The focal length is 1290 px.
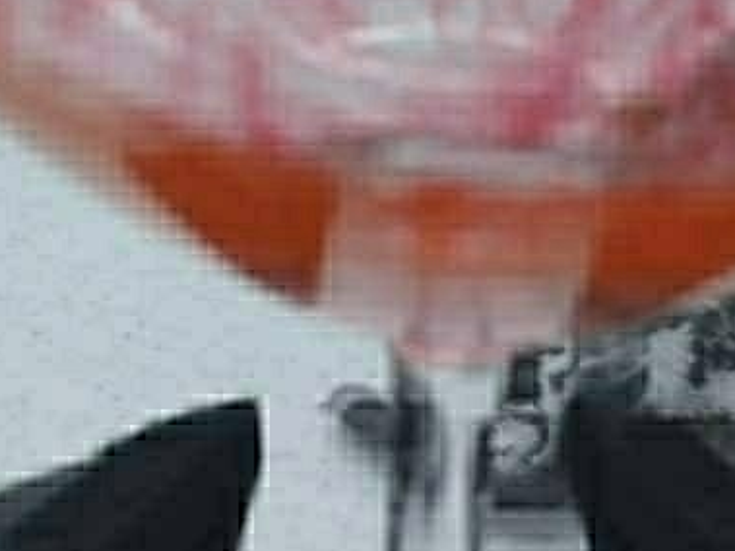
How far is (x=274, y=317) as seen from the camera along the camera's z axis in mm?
317

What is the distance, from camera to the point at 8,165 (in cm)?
41.3

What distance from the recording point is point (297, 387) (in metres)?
0.285

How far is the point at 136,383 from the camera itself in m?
0.287

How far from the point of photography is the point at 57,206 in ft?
1.255

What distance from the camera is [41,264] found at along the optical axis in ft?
1.128

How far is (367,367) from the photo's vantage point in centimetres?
29.4

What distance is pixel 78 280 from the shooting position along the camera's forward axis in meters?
0.335

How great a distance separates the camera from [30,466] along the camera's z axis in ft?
0.844
